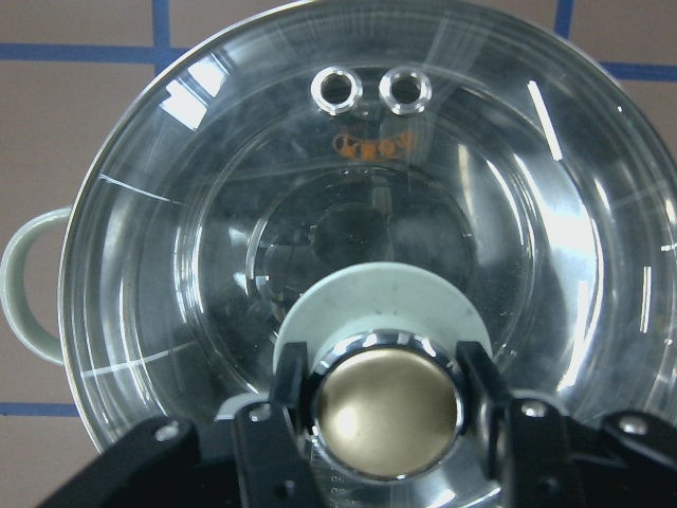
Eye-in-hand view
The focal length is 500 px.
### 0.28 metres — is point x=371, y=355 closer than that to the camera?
yes

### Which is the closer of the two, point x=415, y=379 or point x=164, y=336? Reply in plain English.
Point x=415, y=379 sits closer.

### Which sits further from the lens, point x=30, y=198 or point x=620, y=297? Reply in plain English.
Point x=30, y=198, I'd say.

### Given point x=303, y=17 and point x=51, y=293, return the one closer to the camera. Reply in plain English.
Point x=303, y=17, I think.

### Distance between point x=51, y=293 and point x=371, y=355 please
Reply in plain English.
They're about 0.282 metres apart.

